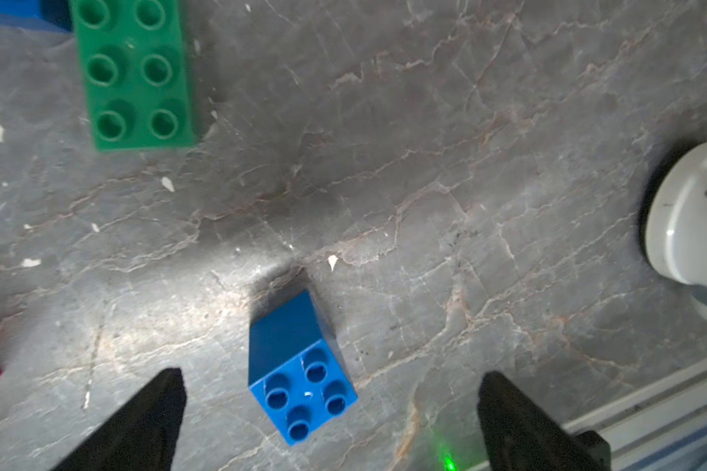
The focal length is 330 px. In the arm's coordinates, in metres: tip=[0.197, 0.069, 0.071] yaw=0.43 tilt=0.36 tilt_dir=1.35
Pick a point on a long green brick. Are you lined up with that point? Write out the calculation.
Long green brick: at (132, 39)
Spot straight below the gripper: (315, 310)
Gap right in the image ≈ -0.060 m
Gap up in the image ≈ 0.095 m
Image right, in the arm's axes = (cos(yaw), sin(yaw)) = (cos(0.43), sin(0.43)) = (0.909, 0.417)
Image up, in the arm's axes = (-sin(yaw), cos(yaw)) = (-0.417, 0.909)
Move = gap right × image right + gap up × image up = -0.060 × (0.909, 0.417) + 0.095 × (-0.417, 0.909) = (-0.094, 0.061) m
New position = tip + move = (0.197, 0.069) + (-0.094, 0.061) = (0.103, 0.130) m
Length of the move = √((-0.094)² + 0.061²) = 0.112 m
Lined up (within 0.02 m)? 0.112 ≥ 0.02, so no
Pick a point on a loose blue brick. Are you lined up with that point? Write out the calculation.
Loose blue brick: at (302, 372)
Spot straight below the gripper: (315, 310)
Gap right in the image ≈ -0.007 m
Gap up in the image ≈ -0.017 m
Image right, in the arm's axes = (cos(yaw), sin(yaw)) = (cos(0.43), sin(0.43)) = (0.909, 0.417)
Image up, in the arm's axes = (-sin(yaw), cos(yaw)) = (-0.417, 0.909)
Move = gap right × image right + gap up × image up = -0.007 × (0.909, 0.417) + (-0.017) × (-0.417, 0.909) = (0.001, -0.018) m
New position = tip + move = (0.197, 0.069) + (0.001, -0.018) = (0.198, 0.051) m
Length of the move = √(0.001² + (-0.018)²) = 0.018 m
Lined up (within 0.02 m)? 0.018 < 0.02, so yes
